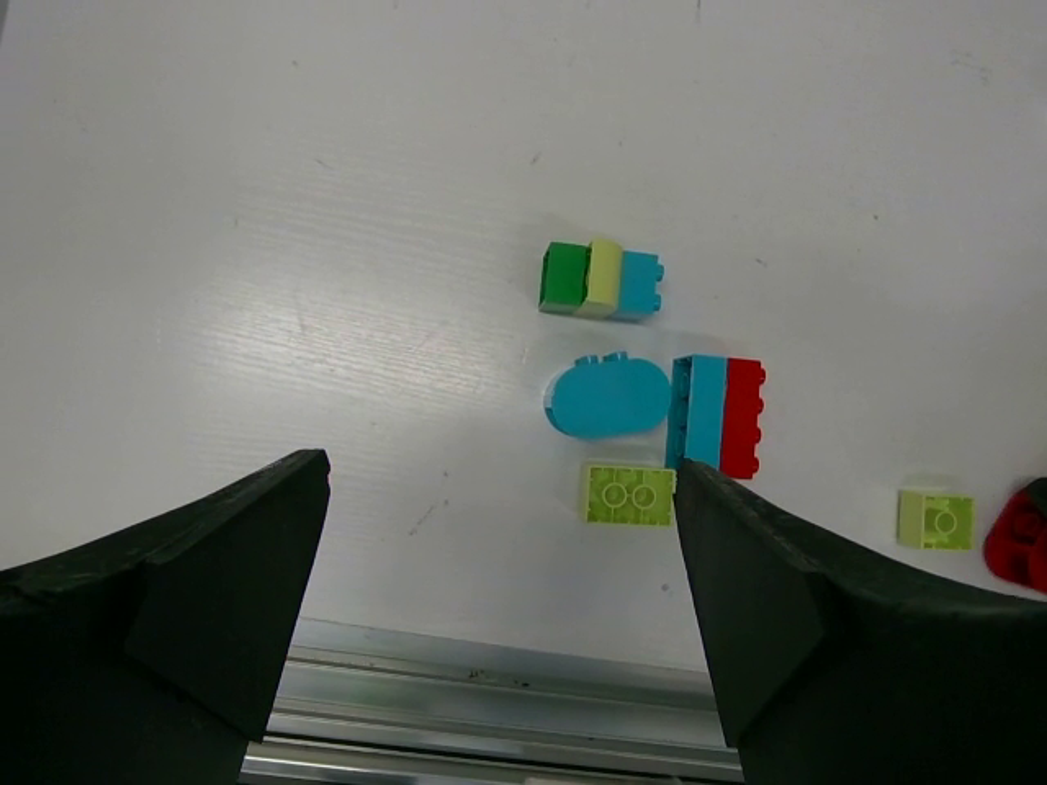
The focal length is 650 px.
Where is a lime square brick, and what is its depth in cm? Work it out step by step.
Location: (936, 522)
Edge pixels: (936, 493), (936, 548)
Size in pixels = 548 - 493 = 55 px
Physical size ≈ 3.1 cm
Distance = focal length · physical size / size in pixels = 650 · 3.1 / 55 = 36.6 cm
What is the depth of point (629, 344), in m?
0.363
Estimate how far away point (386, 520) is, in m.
0.348
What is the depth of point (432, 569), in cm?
35.0
